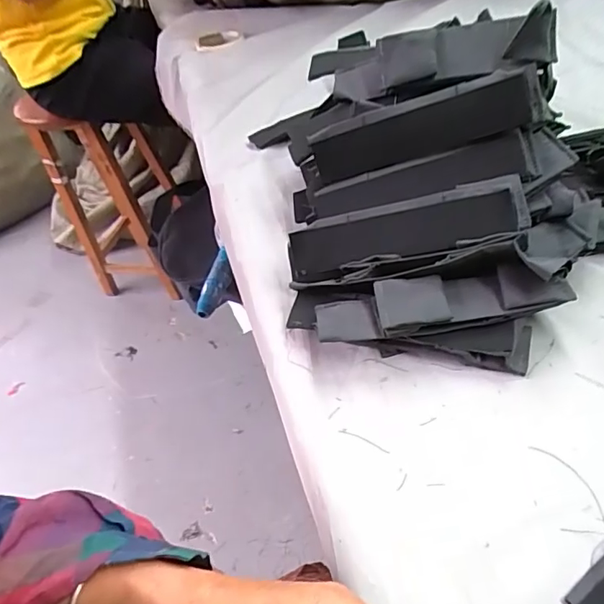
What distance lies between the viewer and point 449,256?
15.24 inches

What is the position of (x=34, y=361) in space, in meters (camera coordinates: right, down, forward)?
(-0.823, 0.196, 1.633)

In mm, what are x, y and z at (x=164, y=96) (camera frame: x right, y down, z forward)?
(-257, -385, 1047)

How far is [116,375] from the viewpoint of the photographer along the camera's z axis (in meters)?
1.532

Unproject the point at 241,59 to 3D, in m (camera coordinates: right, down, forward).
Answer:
(-0.104, -0.431, 0.984)

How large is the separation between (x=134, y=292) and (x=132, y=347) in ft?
0.786

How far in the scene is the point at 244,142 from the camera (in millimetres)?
735

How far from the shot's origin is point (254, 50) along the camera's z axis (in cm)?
100.8

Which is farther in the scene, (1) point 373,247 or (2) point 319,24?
(2) point 319,24

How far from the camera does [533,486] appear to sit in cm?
30.4

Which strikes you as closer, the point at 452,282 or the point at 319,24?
the point at 452,282

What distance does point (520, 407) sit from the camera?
0.348 metres

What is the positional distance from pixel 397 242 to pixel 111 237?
1.783m

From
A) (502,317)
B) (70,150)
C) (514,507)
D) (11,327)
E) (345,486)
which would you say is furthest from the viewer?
(70,150)

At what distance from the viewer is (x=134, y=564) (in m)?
0.233

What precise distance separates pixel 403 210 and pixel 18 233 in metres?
2.120

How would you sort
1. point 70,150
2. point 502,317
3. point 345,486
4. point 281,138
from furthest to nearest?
1. point 70,150
2. point 281,138
3. point 502,317
4. point 345,486

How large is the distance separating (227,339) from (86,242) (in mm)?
654

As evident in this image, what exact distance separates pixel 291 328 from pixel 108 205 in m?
1.808

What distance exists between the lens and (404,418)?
359 mm

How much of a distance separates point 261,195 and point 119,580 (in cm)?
49.5

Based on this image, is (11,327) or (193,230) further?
(11,327)

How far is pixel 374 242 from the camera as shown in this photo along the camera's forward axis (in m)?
0.420
